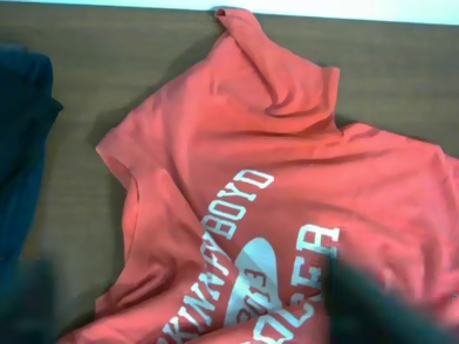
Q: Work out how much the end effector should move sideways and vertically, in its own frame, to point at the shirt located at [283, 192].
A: 11.2cm to the right, then 19.3cm down
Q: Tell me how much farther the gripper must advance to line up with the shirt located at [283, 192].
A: 31.0cm
